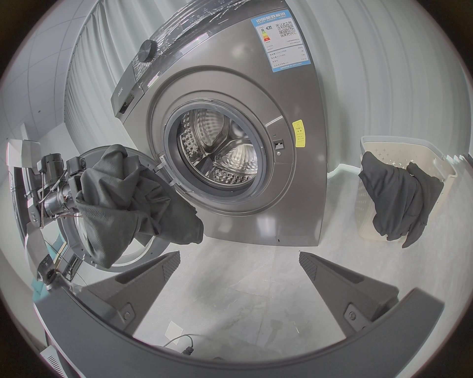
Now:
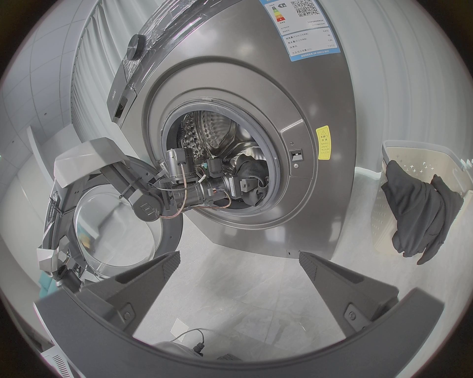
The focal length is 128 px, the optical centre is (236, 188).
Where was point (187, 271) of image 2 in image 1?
[181, 265]
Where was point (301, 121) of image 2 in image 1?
[281, 117]
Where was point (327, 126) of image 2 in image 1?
[300, 120]
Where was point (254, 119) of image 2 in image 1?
[245, 116]
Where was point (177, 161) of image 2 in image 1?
moved
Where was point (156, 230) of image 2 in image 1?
hidden
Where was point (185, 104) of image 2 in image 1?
[188, 103]
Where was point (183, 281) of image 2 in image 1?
[178, 274]
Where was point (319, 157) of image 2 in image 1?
[296, 145]
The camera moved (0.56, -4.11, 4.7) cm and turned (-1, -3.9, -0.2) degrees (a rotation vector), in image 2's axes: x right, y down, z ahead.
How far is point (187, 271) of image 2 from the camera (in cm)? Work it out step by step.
In image 1: (181, 265)
Lens distortion: too large to triangulate
Depth ≈ 62.6 cm
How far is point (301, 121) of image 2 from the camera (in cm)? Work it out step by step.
In image 1: (281, 117)
Lens distortion: too large to triangulate
Depth ≈ 16.1 cm
